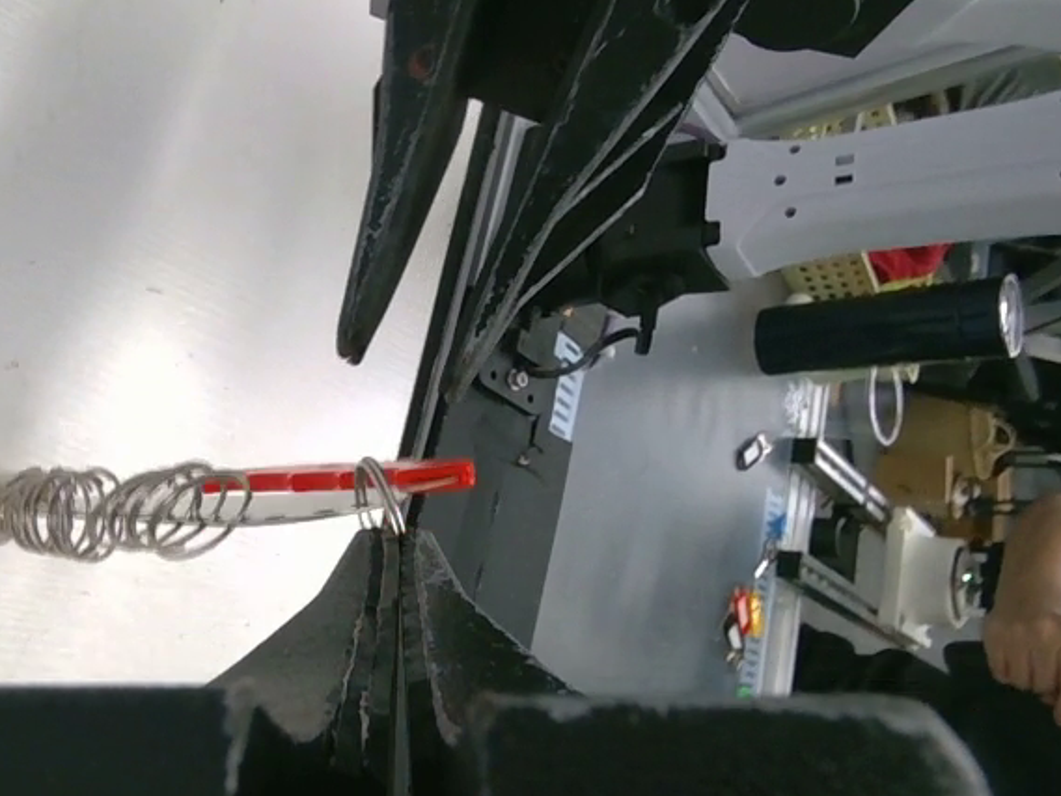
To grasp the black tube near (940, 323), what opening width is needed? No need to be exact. 6 cm
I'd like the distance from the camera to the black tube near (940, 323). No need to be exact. 68 cm
